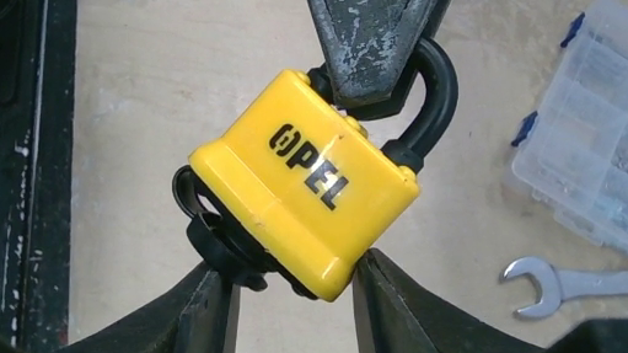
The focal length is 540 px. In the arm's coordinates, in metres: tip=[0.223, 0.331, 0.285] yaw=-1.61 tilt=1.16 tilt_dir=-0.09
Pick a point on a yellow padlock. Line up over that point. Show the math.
Yellow padlock: at (304, 187)
Where the gripper would land: (295, 275)
Gap right in the image ~ -0.003 m
Gap up in the image ~ 0.014 m
Image right, in the arm's axes = (cos(yaw), sin(yaw)) = (cos(-1.61), sin(-1.61)) = (-0.039, -0.999)
Image up, in the arm's axes = (-sin(yaw), cos(yaw)) = (0.999, -0.039)
Move = gap right * image right + gap up * image up = -0.003 * (-0.039, -0.999) + 0.014 * (0.999, -0.039) = (0.014, 0.002) m
Goal = tip + move = (0.223, 0.331) + (0.014, 0.002) = (0.237, 0.333) m
Length of the move = sqrt(0.014**2 + 0.002**2) = 0.014 m
Lined up before moving (within 0.02 m)? 0.014 < 0.02, so yes
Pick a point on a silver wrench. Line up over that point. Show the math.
Silver wrench: at (561, 284)
Where the gripper would land: (295, 275)
Gap right in the image ~ 0.244 m
Gap up in the image ~ 0.045 m
Image right, in the arm's axes = (cos(yaw), sin(yaw)) = (cos(-1.61), sin(-1.61)) = (-0.039, -0.999)
Image up, in the arm's axes = (-sin(yaw), cos(yaw)) = (0.999, -0.039)
Move = gap right * image right + gap up * image up = 0.244 * (-0.039, -0.999) + 0.045 * (0.999, -0.039) = (0.035, -0.246) m
Goal = tip + move = (0.223, 0.331) + (0.035, -0.246) = (0.258, 0.085) m
Length of the move = sqrt(0.035**2 + (-0.246)**2) = 0.248 m
Lined up before moving (within 0.02 m)? 0.248 >= 0.02, so no
